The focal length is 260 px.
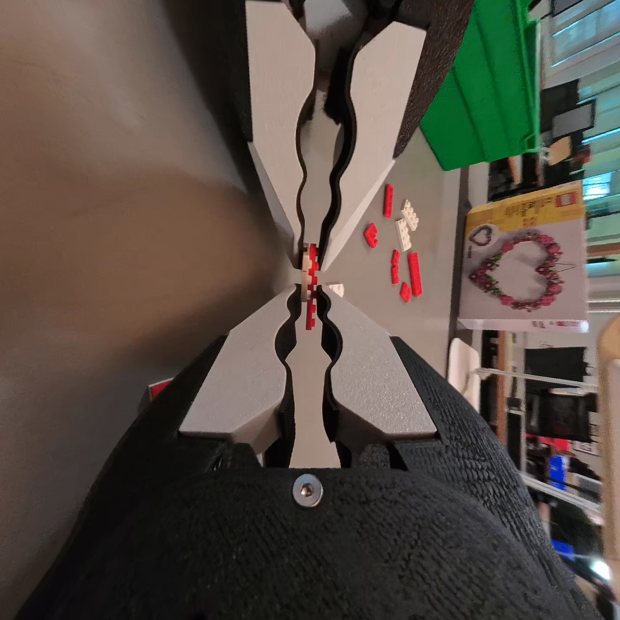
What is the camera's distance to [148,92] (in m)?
0.11

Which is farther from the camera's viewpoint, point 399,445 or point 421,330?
point 421,330

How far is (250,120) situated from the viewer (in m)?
0.10

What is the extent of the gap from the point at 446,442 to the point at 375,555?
0.03 metres

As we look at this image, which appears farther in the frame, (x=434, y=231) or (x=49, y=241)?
(x=434, y=231)

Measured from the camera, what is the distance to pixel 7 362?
0.08 metres

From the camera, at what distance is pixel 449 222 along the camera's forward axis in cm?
38.8

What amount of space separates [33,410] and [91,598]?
76 mm

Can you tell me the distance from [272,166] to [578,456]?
687.4 cm

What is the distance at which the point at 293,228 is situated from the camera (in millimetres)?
129

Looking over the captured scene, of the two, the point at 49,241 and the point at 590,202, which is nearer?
the point at 49,241

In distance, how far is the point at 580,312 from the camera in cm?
31.4

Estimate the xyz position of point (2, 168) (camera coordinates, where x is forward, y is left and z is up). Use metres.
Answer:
(0.082, 0.097, 0.045)

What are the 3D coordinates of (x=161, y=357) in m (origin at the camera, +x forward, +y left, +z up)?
(0.113, 0.064, -0.021)

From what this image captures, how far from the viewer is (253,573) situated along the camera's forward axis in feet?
0.13

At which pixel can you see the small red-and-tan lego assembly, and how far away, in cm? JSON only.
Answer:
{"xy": [310, 268], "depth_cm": 13.8}

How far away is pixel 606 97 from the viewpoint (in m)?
4.77

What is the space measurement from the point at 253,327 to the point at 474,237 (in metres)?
0.46

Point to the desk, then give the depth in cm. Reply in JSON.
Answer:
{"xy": [429, 168], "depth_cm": 33.9}
